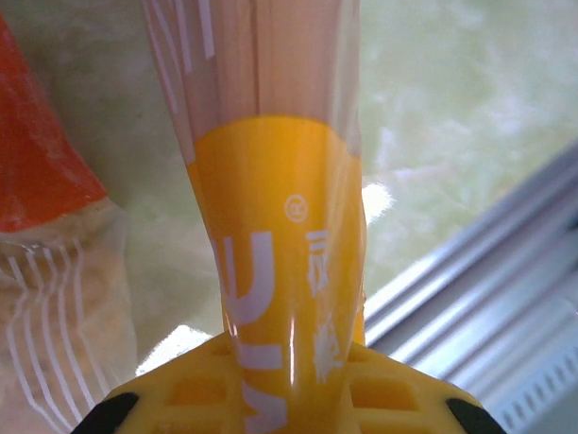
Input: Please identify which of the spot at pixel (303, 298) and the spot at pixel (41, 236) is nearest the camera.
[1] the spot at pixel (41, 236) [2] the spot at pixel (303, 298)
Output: 2
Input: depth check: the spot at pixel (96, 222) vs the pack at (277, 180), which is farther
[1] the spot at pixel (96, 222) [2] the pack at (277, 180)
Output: 1
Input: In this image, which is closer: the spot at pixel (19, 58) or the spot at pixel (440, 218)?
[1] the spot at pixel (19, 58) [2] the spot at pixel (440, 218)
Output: 1
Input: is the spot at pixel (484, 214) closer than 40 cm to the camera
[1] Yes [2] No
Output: 1
